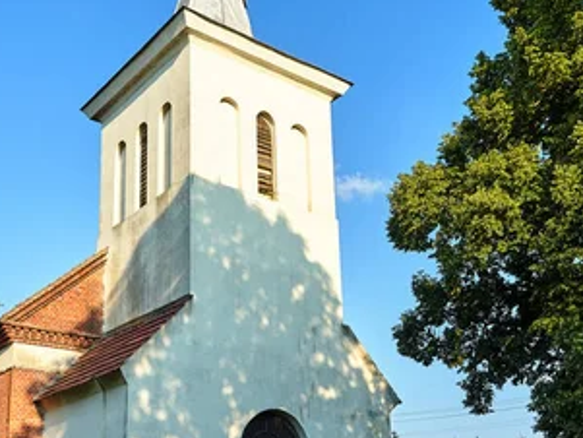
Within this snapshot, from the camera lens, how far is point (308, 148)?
20070 mm

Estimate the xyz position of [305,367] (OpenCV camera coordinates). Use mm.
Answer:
(276, 3129, 17790)

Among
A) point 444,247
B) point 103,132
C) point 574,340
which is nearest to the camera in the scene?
point 574,340

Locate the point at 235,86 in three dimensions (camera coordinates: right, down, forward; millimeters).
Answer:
(-1271, -2968, 18977)

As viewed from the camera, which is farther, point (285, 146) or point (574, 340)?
point (285, 146)

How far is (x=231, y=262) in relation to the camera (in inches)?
685

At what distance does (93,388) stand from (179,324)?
2.01 m

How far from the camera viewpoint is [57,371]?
1812 cm

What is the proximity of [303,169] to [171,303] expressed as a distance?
4940mm

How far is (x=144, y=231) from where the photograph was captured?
18651 millimetres

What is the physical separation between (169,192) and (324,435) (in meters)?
6.04

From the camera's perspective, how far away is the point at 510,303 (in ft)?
63.5

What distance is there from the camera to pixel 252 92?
1931cm

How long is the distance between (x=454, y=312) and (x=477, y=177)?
3.67 m

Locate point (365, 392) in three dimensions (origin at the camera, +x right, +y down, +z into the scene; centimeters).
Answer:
(162, 384, 1874)

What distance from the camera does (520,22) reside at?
2053cm

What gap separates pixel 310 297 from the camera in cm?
1853

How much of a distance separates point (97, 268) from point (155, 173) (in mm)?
2780

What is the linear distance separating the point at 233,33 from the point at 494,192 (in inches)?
262

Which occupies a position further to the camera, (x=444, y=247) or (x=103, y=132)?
(x=103, y=132)

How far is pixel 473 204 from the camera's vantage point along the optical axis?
1725 cm

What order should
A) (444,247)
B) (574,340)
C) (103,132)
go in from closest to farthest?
(574,340)
(444,247)
(103,132)

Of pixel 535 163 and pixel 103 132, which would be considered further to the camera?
pixel 103 132
